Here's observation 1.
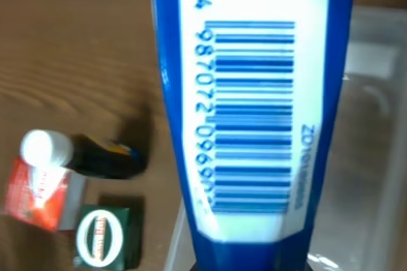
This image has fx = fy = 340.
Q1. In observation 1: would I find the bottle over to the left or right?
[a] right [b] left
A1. b

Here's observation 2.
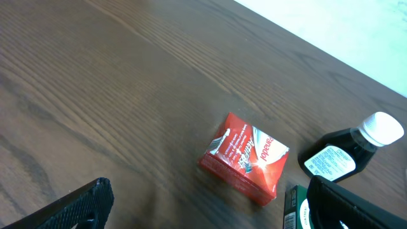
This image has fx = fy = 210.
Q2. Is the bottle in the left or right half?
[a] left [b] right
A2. b

